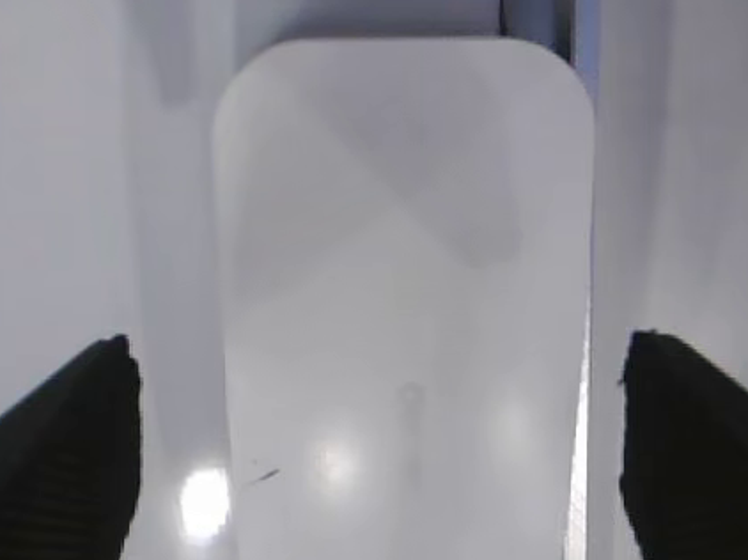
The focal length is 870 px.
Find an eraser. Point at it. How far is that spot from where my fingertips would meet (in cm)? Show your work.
Where the fingertips would meet: pixel (380, 391), depth ~ 12.1 cm
Eraser: pixel (403, 346), depth ~ 14.9 cm
Ahead = object depth - fingertip depth = 14.9 - 12.1 = 2.8 cm
Right of the fingertips ~ 0.4 cm
Down from the fingertips ~ -0.2 cm
Total distance = sqrt(ahead**2 + right**2 + down**2) = sqrt(2.8**2 + 0.4**2 + (-0.2)**2) = 2.8 cm
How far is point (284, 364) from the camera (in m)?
0.148
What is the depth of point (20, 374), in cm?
18.3
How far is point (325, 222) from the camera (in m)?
0.141
